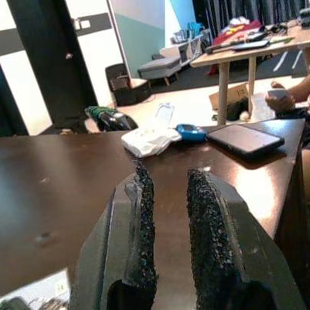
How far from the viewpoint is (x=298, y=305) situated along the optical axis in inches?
2.60

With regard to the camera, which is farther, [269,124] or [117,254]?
[269,124]

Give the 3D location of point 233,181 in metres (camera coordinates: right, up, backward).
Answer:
(0.114, -0.038, -0.467)

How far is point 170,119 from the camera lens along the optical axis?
65.5 centimetres

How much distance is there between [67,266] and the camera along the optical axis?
14.97 inches

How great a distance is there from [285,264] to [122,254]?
3.7cm

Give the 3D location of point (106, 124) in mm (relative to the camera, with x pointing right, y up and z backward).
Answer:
(-149, 95, -941)

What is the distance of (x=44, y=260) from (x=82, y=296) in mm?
376

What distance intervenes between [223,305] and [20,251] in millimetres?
428

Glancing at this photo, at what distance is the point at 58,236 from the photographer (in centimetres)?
44.7

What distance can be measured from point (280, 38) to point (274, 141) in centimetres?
107.3

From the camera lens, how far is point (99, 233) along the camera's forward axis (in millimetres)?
79

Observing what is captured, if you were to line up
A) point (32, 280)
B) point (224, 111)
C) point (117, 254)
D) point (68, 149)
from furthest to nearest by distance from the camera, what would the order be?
1. point (224, 111)
2. point (68, 149)
3. point (32, 280)
4. point (117, 254)

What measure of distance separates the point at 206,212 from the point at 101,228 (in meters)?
0.029

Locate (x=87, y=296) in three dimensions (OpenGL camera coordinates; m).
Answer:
(-0.014, -0.029, -0.065)

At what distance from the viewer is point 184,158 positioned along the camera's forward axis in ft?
1.907

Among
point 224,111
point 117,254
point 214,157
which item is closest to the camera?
point 117,254

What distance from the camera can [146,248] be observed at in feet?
0.248

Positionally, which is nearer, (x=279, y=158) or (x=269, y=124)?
(x=279, y=158)

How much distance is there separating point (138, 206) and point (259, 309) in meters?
0.036

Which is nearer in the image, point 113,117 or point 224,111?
point 113,117

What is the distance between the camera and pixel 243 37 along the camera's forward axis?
172.6cm

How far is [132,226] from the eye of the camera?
3.07 inches
